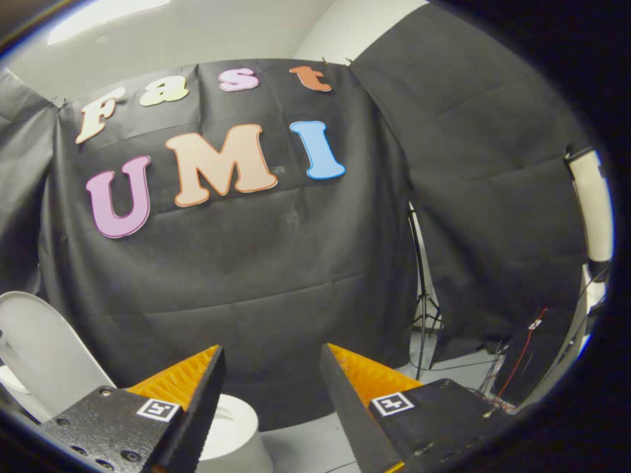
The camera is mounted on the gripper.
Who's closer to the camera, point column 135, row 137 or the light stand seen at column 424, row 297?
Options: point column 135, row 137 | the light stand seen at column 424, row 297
point column 135, row 137
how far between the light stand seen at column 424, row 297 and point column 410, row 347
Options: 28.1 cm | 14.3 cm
28.1 cm
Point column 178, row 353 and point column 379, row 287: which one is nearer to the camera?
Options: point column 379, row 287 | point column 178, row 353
point column 178, row 353
